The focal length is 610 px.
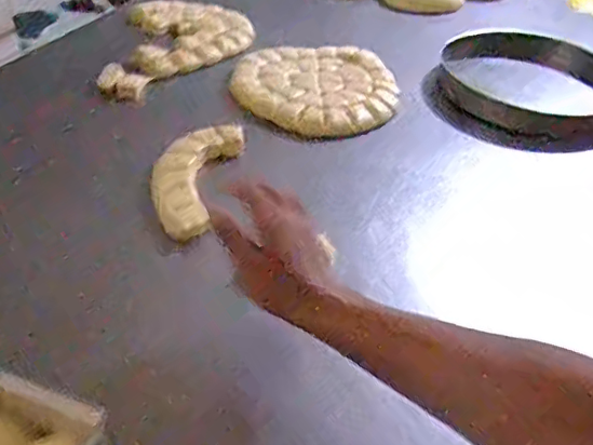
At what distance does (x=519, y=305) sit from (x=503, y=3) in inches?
32.69

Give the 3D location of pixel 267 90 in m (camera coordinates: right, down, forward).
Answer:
(-0.047, -0.212, 0.970)

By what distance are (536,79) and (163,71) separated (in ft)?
2.15

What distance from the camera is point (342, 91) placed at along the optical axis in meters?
0.98

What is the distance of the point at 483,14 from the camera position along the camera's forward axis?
1535mm

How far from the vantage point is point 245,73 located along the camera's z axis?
3.323ft

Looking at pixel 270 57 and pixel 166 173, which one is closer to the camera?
pixel 166 173

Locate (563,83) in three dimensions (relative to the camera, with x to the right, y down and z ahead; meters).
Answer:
(0.464, -0.242, 1.061)

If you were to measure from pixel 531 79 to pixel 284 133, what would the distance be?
0.49m

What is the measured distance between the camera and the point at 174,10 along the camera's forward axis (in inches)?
46.06

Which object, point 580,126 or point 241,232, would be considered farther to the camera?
point 580,126

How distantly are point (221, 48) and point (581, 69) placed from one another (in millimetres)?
628

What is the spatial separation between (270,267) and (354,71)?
61.0cm

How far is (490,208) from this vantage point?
0.99 m

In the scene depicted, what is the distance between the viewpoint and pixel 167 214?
0.74 meters

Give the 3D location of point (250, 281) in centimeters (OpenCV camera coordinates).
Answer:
(-4.1, 5.2, 53.9)

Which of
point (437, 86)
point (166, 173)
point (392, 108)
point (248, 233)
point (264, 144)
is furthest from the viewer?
point (437, 86)

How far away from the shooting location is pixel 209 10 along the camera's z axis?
118.4 cm

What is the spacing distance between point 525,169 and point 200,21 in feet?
2.12

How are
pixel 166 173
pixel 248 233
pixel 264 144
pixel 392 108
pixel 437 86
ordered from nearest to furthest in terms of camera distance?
pixel 248 233
pixel 166 173
pixel 264 144
pixel 392 108
pixel 437 86

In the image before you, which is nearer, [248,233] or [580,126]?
[248,233]

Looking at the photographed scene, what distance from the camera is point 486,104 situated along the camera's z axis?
3.458ft

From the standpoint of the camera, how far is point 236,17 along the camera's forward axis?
115.3cm
